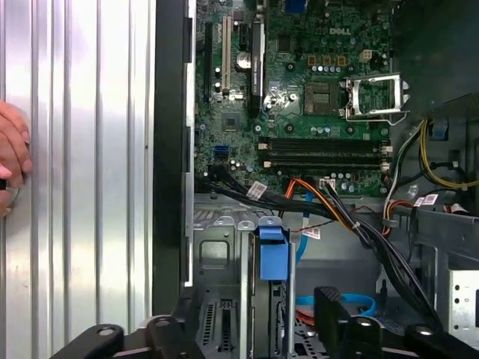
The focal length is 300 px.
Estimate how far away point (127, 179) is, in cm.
37.2
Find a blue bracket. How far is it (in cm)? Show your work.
Position in the image: (273, 243)
Edge pixels: (273, 226), (273, 280)
Span in pixels = 280 - 226 = 54 px
Real span ~ 4.0 cm
Distance from the camera = focal length * real span / span in pixels = 300 * 4.0 / 54 = 22.2 cm
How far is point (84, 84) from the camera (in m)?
0.370
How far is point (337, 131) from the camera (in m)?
0.362
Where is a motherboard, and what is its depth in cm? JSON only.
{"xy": [277, 60], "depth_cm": 36.0}
